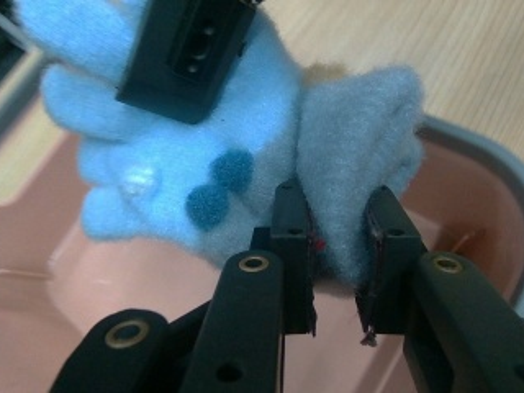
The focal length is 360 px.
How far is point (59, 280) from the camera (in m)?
0.252
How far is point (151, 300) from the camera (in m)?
0.231
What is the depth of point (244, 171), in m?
0.094
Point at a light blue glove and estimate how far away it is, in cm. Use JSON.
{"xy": [184, 177], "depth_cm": 9.6}
